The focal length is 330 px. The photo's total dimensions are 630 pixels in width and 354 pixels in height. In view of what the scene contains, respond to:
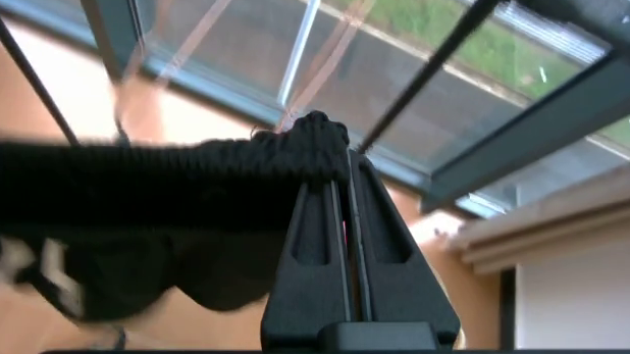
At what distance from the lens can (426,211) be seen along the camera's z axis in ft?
4.76

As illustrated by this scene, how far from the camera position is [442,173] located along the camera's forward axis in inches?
54.39

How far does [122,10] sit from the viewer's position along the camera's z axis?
1.16 meters

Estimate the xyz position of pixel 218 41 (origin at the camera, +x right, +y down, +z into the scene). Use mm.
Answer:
(-336, -474, 1146)

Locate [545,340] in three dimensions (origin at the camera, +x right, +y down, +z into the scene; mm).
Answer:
(816, 577, 1167)

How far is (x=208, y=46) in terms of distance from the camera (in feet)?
3.87

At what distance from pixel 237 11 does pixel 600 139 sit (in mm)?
1168

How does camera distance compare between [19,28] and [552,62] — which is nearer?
[552,62]

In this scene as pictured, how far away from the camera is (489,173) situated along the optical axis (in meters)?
1.09

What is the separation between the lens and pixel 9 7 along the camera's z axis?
1276mm

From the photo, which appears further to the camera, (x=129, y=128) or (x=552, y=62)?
(x=129, y=128)

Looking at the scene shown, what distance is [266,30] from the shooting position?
104.5 cm

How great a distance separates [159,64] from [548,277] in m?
1.70

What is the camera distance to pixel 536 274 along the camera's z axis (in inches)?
50.18

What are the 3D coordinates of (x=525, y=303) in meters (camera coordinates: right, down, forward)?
(0.816, 0.490, 1.279)

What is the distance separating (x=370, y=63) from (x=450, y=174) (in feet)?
1.91

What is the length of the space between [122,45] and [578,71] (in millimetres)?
1500

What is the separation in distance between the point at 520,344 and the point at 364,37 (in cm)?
125.8

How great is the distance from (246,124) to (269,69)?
26.4cm

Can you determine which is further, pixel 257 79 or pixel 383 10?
pixel 257 79

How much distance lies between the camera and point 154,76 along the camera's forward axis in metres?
1.30
